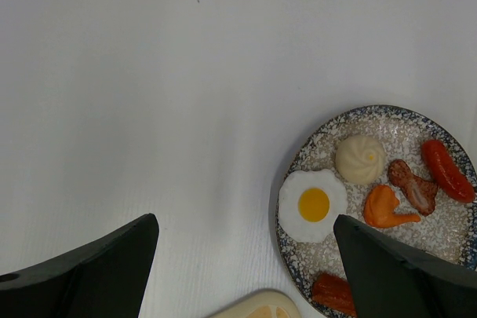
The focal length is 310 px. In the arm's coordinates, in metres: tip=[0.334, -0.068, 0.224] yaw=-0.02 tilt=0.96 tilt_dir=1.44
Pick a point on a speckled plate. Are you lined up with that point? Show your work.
Speckled plate: pixel (450, 234)
Spot straight below the gripper: (222, 215)
Gap right in the image ≈ 0.296 m
Gap up in the image ≈ -0.022 m
Image right, in the arm's axes = (cos(yaw), sin(yaw)) = (cos(-0.02), sin(-0.02)) = (1.000, -0.020)
Image up, in the arm's axes = (-sin(yaw), cos(yaw)) = (0.020, 1.000)
Move = gap right · image right + gap up · image up = 0.296 · (1.000, -0.020) + (-0.022) · (0.020, 1.000) = (0.296, -0.028) m
Target = tip + move = (0.334, -0.068) + (0.296, -0.028) = (0.630, -0.096) m
Distance to move = √(0.296² + (-0.028)²) = 0.297 m
Lined up (within 0.02 m)? 0.297 ≥ 0.02, so no
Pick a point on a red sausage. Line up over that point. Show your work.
Red sausage: pixel (442, 166)
Spot straight below the gripper: (222, 215)
Gap right in the image ≈ 0.266 m
Gap up in the image ≈ 0.062 m
Image right, in the arm's axes = (cos(yaw), sin(yaw)) = (cos(-0.02), sin(-0.02)) = (1.000, -0.020)
Image up, in the arm's axes = (-sin(yaw), cos(yaw)) = (0.020, 1.000)
Move = gap right · image right + gap up · image up = 0.266 · (1.000, -0.020) + 0.062 · (0.020, 1.000) = (0.267, 0.057) m
Target = tip + move = (0.334, -0.068) + (0.267, 0.057) = (0.601, -0.011) m
Distance to move = √(0.267² + 0.057²) = 0.273 m
Lined up to begin with (within 0.02 m)? 0.273 ≥ 0.02, so no
